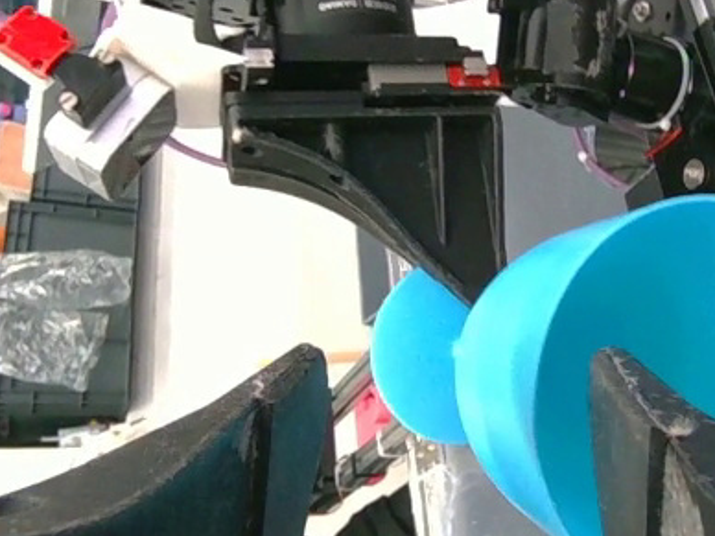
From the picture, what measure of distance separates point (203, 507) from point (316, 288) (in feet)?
8.209

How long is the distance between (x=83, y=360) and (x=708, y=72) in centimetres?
200.4

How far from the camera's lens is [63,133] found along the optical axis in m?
0.288

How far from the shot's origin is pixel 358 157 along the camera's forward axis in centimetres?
29.8

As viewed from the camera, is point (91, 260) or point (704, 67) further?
point (91, 260)

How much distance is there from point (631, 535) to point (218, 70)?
0.788 feet

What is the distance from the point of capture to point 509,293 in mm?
186

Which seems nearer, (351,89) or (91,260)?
(351,89)

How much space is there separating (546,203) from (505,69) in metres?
0.232

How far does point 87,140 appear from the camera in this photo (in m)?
0.287

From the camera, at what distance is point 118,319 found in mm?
2306

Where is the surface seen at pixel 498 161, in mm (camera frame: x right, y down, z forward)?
(56, -42, 308)

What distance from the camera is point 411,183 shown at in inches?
11.92

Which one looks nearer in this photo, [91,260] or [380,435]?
[380,435]

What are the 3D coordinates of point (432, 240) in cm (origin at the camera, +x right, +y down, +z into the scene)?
(2.9, -1.0, 30.3)

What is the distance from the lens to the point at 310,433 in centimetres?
13.4

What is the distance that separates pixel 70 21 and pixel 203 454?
0.926m

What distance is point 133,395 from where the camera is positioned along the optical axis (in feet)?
7.546

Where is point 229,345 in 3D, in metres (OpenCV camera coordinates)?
(-0.360, 0.226, 2.431)

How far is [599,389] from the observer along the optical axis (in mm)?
123

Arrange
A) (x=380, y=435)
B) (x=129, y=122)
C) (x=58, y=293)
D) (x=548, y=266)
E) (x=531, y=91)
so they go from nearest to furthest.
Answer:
1. (x=548, y=266)
2. (x=129, y=122)
3. (x=531, y=91)
4. (x=380, y=435)
5. (x=58, y=293)

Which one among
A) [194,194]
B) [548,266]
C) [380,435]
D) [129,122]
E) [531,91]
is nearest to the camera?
[548,266]

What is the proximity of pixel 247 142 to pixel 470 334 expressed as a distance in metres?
0.124
